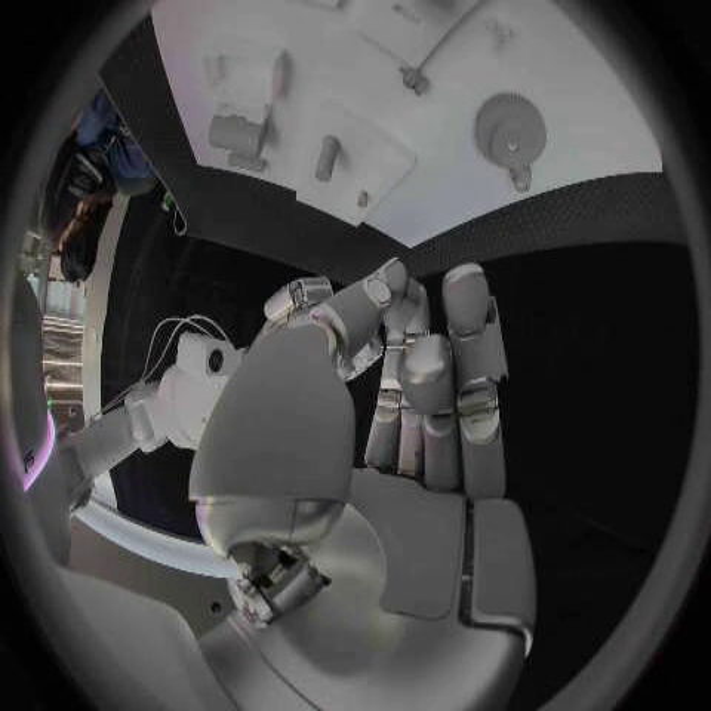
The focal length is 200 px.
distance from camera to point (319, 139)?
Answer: Approx. 156 millimeters
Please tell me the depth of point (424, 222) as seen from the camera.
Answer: Approx. 264 millimeters
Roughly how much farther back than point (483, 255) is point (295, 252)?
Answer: Approx. 206 millimeters
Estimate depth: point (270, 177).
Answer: Approx. 226 millimeters
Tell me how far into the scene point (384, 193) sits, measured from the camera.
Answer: Approx. 219 millimeters
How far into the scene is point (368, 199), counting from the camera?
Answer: Approx. 230 millimeters
